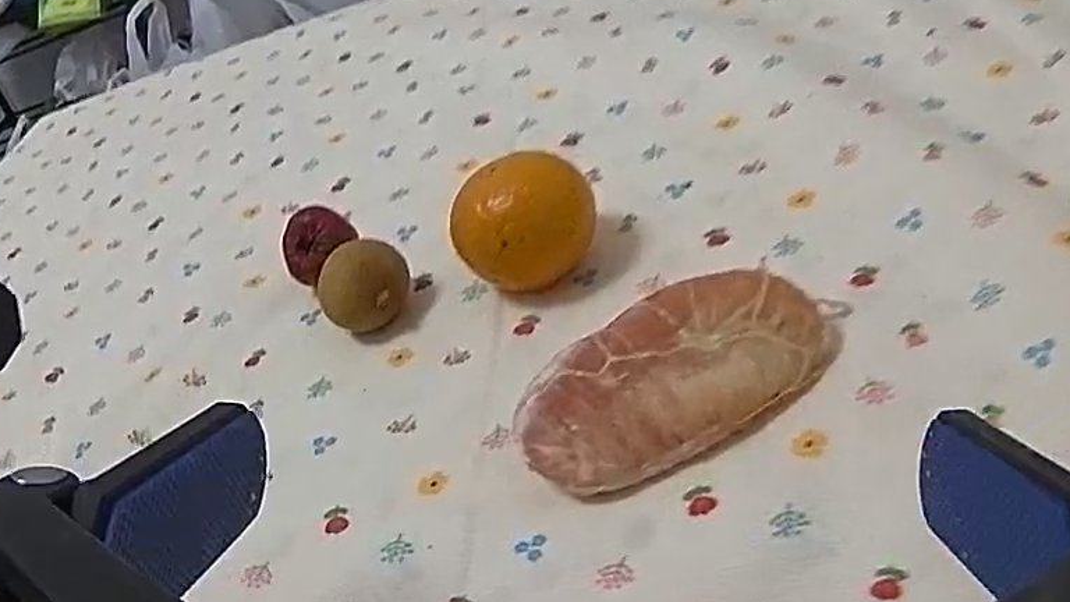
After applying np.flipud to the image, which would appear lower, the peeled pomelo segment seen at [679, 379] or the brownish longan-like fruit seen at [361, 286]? The brownish longan-like fruit
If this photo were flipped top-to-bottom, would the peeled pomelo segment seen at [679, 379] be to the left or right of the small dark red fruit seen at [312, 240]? Right
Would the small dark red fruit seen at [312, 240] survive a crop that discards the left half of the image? No
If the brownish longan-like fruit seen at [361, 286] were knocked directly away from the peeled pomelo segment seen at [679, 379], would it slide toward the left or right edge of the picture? Left
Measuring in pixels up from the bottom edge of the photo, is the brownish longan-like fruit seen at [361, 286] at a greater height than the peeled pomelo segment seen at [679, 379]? Yes
